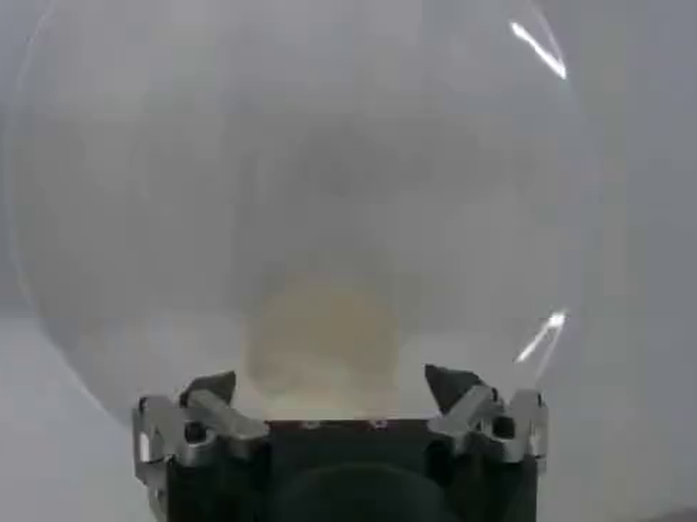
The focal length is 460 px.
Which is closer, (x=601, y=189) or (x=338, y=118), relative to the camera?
(x=338, y=118)

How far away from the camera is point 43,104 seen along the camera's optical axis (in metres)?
0.195

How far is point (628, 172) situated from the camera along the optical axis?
0.323m

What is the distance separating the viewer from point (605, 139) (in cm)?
31.6

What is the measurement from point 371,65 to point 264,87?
0.062 meters

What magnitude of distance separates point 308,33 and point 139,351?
0.615 ft

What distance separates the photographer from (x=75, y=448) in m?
0.214

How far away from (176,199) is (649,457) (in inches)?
14.08

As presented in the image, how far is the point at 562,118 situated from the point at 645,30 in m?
0.098

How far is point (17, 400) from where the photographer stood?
0.675 ft

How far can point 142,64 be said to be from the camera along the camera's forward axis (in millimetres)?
216

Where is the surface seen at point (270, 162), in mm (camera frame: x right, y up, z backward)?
(-42, 52, -243)

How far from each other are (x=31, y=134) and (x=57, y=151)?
0.039ft

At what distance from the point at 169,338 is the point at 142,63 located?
0.136 metres

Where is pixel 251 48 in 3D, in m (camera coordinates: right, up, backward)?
(-0.050, 0.110, -0.237)

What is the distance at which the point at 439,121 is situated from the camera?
27.4 cm

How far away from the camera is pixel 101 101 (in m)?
0.209

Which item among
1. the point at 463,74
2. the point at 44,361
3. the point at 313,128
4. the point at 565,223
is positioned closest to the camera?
the point at 44,361

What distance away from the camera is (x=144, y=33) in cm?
21.5

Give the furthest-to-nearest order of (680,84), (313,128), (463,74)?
1. (680,84)
2. (463,74)
3. (313,128)

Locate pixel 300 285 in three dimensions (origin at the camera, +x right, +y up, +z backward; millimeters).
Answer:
(-27, -13, -249)

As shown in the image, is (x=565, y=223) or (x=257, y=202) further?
(x=565, y=223)

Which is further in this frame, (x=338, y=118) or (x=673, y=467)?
(x=673, y=467)
